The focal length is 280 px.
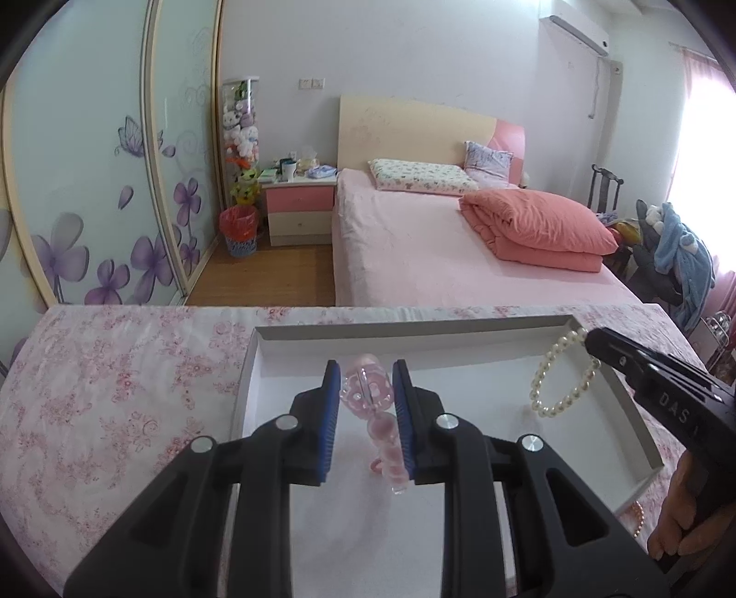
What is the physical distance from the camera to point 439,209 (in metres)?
1.41

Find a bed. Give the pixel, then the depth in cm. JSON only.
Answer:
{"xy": [437, 249], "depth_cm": 106.4}

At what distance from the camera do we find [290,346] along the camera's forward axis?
0.22 m

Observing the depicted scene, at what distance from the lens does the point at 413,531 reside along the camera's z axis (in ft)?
0.42

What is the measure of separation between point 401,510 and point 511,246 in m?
1.10

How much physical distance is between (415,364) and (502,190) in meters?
1.26

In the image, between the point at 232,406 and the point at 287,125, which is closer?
the point at 232,406

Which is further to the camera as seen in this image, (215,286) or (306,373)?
(215,286)

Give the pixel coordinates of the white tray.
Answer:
(630, 428)

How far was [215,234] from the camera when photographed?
1809mm

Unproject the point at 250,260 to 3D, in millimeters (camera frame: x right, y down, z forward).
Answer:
(-756, -256, 1714)

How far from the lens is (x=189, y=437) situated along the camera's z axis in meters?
0.16

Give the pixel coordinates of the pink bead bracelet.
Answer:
[368,393]

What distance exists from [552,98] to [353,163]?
191.8 cm

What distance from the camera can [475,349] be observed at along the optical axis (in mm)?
248

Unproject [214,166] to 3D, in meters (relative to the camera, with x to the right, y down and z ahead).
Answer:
(-1.092, -0.951, 1.642)

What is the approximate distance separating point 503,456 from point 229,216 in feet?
6.27

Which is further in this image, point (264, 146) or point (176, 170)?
point (264, 146)

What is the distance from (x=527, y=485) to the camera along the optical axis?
0.157 feet

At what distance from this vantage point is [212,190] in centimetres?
168.9
